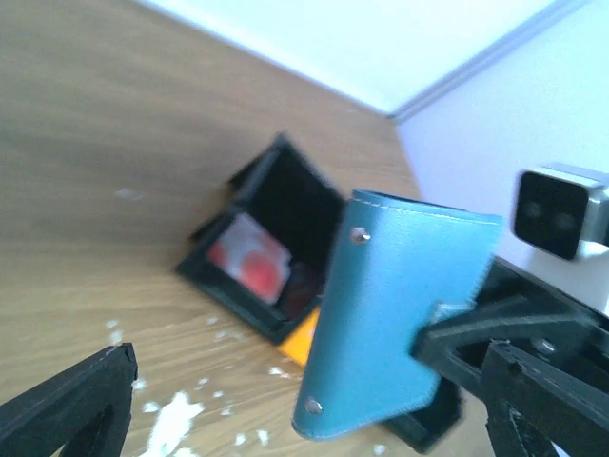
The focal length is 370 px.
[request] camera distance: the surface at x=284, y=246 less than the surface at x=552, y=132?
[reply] Yes
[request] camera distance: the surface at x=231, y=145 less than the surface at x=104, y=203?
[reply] No
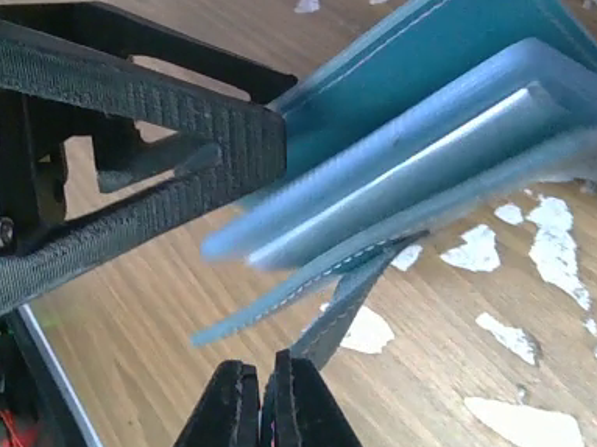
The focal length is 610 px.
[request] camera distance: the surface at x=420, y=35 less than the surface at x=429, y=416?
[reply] Yes
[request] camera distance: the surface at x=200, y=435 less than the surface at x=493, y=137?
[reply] Yes
